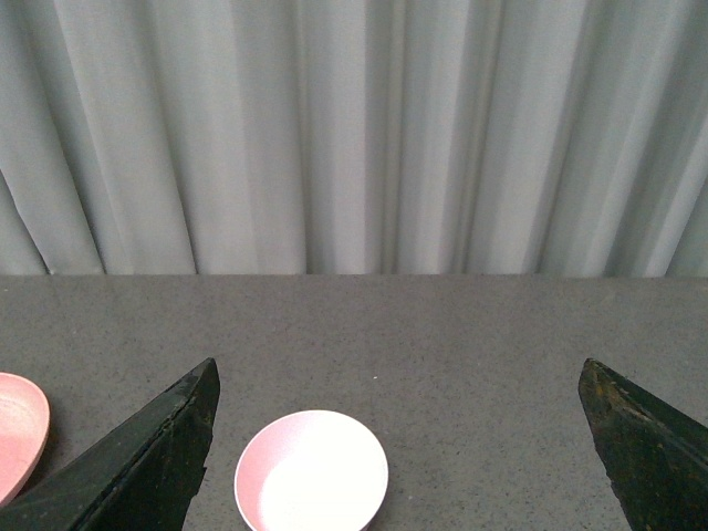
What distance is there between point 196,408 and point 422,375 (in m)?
0.445

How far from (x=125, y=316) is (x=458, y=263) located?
514mm

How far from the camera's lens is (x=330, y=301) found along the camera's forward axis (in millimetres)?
635

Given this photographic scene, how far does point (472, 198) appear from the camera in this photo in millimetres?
689

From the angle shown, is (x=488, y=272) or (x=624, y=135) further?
(x=488, y=272)

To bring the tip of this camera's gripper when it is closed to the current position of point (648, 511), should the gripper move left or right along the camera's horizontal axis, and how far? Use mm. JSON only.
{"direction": "right", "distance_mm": 46}

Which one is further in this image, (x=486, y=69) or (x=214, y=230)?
(x=214, y=230)

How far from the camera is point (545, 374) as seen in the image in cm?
50.9

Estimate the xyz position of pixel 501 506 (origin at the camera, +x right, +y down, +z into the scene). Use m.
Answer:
(0.126, 0.201, 0.374)

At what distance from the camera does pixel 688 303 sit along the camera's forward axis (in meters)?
0.635

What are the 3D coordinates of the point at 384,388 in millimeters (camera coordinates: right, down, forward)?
(33, 131, 489)

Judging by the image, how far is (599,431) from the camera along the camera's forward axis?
3.62 inches

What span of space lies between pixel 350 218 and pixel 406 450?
1.139ft

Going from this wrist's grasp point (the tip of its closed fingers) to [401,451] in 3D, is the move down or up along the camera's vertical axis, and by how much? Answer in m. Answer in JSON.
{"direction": "down", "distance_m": 0.151}

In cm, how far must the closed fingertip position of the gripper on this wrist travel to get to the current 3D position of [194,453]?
4.4

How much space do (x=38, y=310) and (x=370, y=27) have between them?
586 mm

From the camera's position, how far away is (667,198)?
65.0 cm

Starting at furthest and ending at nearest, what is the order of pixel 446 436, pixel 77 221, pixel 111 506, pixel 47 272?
pixel 47 272 → pixel 77 221 → pixel 446 436 → pixel 111 506

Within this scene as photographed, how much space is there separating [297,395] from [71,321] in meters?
0.347

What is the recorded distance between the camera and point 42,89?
0.549 metres

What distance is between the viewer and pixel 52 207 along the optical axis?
1.982ft

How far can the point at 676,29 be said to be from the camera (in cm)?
52.3

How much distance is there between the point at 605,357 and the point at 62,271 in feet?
2.569

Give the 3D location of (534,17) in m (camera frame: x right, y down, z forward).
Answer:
(0.222, -0.312, 0.536)

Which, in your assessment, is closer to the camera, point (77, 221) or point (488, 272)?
point (77, 221)

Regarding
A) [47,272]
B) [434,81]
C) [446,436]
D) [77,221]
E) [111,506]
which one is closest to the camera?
[111,506]

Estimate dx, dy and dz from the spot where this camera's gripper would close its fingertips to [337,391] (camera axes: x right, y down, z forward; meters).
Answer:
(-0.026, 0.110, 0.387)
